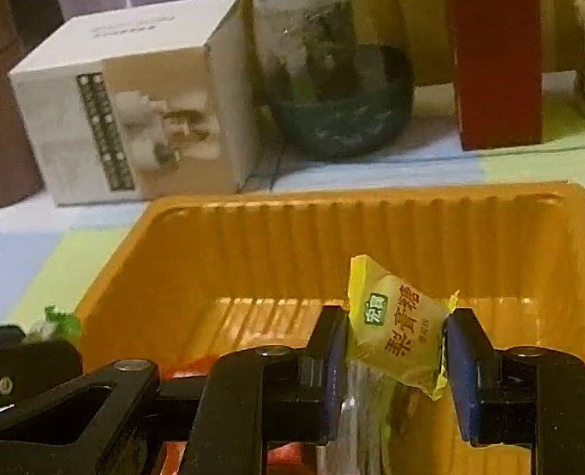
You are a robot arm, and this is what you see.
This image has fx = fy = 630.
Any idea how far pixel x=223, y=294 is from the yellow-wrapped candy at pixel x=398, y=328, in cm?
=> 28.6
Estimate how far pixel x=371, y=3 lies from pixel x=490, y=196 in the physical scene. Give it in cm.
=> 20.3
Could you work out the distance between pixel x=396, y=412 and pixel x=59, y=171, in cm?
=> 37.9
